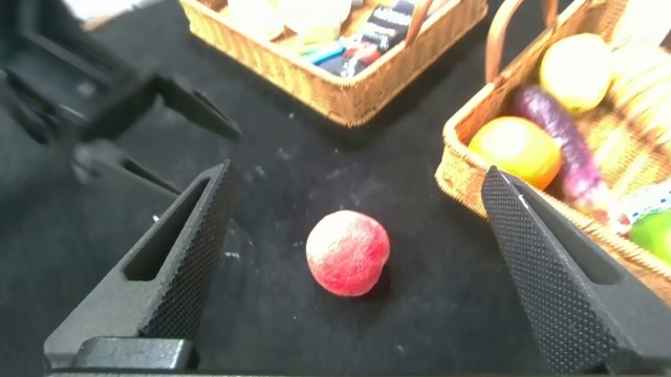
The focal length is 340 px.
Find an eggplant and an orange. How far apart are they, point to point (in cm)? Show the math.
Eggplant: at (585, 192), depth ≈ 27.6 cm
Orange: at (511, 142), depth ≈ 28.0 cm
Offset across the image ≈ 7.2 cm
Depth offset = 28.0 − 27.6 = 0.4 cm
Distance = √(offset across the image² + depth offset²) = √(7.2² + 0.4²) = 7.2 cm
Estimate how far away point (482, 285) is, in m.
0.287
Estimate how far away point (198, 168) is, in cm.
40.6
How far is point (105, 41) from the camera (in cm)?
60.6
